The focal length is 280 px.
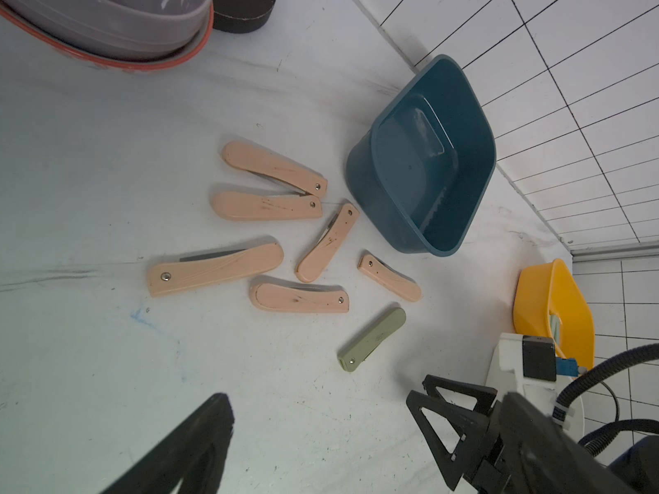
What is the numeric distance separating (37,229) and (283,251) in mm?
156

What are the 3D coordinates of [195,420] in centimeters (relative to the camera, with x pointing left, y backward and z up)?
(3.7, -8.3, -4.6)

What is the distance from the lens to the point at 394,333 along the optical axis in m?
0.327

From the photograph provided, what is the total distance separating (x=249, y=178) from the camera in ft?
0.853

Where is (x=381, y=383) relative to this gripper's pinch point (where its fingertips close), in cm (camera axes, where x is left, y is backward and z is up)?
(-5.0, -21.5, -9.4)

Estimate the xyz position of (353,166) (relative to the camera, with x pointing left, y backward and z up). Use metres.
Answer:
(-0.027, -0.293, 0.080)

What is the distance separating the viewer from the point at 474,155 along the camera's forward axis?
1.324 feet

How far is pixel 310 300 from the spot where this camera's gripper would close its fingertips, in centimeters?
17.4

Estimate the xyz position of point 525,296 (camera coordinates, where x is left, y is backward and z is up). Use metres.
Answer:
(-0.354, -0.465, -0.084)

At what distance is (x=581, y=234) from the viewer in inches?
25.57

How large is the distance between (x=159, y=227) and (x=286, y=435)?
192 millimetres

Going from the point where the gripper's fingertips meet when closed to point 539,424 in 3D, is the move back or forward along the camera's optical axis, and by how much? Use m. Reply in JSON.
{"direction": "back", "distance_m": 0.024}

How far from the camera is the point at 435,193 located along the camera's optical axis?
0.396m

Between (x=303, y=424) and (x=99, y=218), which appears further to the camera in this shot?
(x=303, y=424)

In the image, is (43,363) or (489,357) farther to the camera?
(489,357)

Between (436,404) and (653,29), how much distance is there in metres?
0.493

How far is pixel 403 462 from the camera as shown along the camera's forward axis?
310 mm

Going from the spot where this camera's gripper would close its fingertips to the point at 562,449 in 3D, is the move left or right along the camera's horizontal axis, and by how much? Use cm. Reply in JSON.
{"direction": "right", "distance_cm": 4.6}

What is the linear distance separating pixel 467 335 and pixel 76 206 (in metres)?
0.452

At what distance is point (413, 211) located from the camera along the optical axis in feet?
1.202

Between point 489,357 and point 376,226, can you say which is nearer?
point 376,226

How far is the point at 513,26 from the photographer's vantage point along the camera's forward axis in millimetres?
351

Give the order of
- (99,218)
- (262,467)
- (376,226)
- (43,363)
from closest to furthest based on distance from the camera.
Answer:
1. (43,363)
2. (99,218)
3. (262,467)
4. (376,226)

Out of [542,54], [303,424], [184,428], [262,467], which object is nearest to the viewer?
[184,428]

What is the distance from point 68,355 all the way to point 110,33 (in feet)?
0.572

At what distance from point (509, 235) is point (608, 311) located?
42.8 cm

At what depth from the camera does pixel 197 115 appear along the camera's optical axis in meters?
0.244
